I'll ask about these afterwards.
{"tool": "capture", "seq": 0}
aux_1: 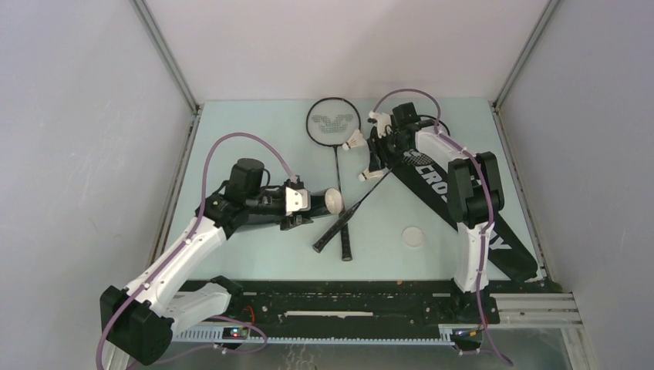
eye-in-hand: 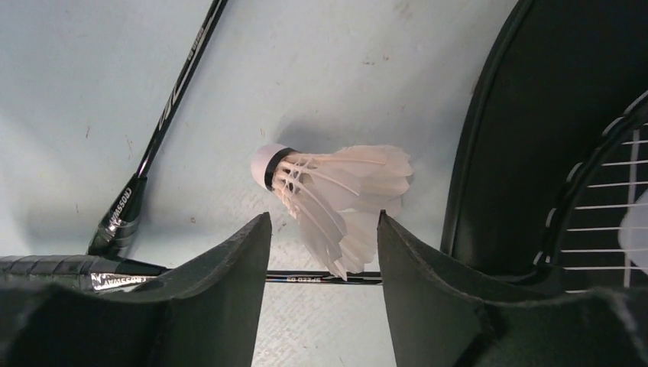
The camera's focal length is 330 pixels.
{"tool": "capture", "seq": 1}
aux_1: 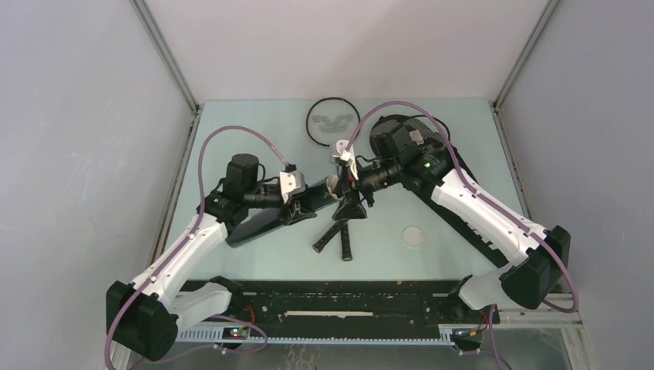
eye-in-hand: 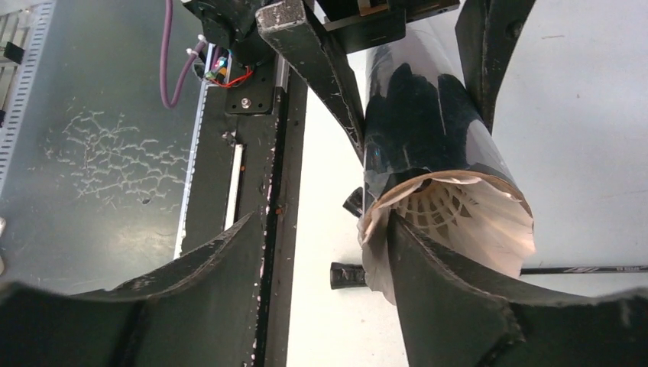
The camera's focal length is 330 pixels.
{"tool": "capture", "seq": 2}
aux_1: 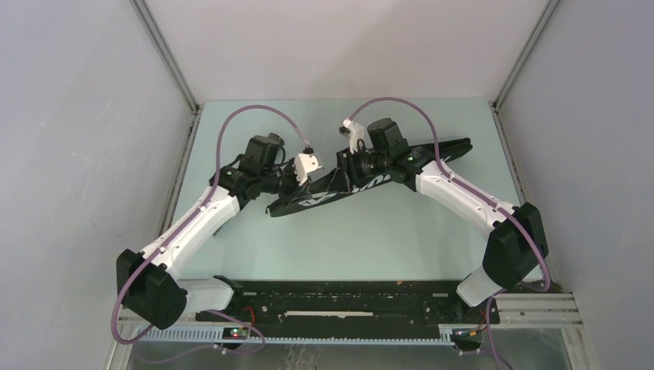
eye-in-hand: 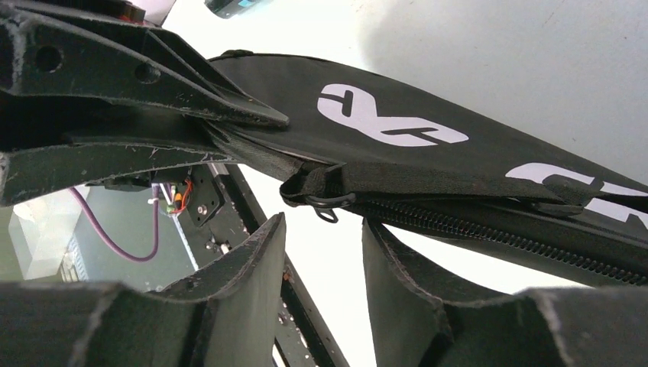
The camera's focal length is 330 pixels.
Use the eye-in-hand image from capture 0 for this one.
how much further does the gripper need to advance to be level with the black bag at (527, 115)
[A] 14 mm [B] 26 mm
B
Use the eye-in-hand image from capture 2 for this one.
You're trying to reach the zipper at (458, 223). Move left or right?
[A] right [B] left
A
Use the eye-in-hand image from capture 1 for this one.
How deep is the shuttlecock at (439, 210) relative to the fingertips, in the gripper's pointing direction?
16 mm
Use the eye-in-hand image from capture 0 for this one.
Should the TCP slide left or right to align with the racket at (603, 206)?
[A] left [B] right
B
